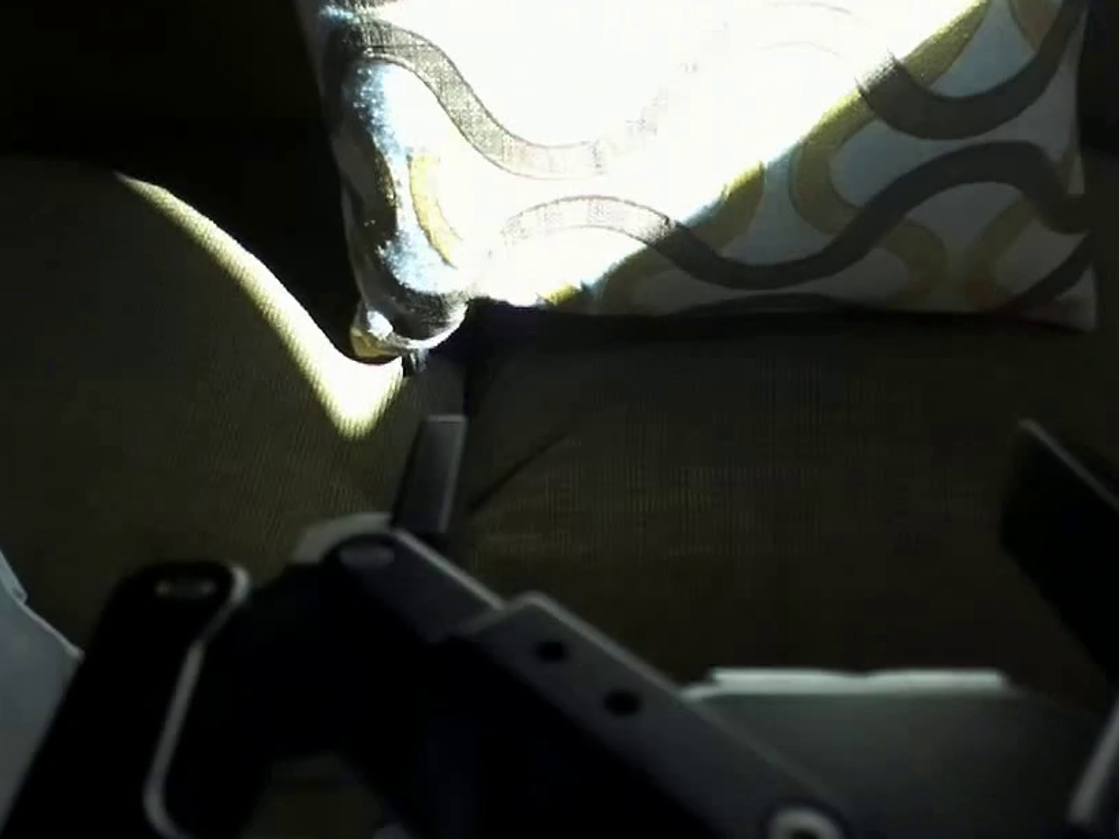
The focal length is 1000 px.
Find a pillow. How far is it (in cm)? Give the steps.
Position in the image: (697, 69)
Edges: (327, 105), (1074, 105)
Apparent size = 1074 - 327 = 747 px
Actual size ≈ 39.4 cm
Depth = focal length × actual size / apparent size = 1000 × 39.4 / 747 = 52.7 cm
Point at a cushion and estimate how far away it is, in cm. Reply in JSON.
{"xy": [734, 485], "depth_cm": 56.9}
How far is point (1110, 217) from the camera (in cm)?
70.7
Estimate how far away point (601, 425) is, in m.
0.608
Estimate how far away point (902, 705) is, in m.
0.093
